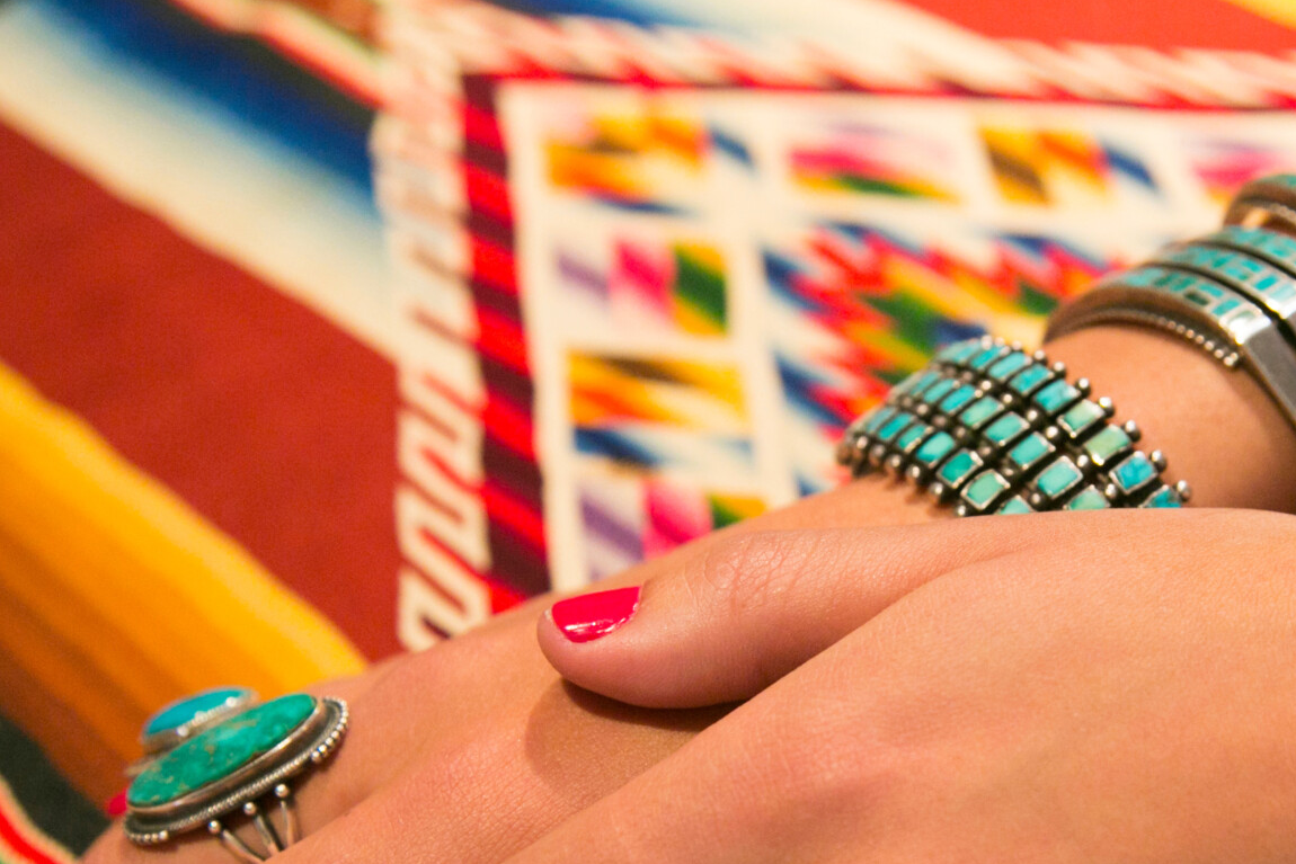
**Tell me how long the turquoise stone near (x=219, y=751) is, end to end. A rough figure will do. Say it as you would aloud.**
Thirty-one millimetres

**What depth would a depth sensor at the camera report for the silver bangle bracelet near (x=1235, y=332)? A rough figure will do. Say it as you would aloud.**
Three hundred millimetres

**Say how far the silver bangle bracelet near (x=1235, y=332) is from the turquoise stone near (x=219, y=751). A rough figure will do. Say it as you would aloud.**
One hundred sixty millimetres

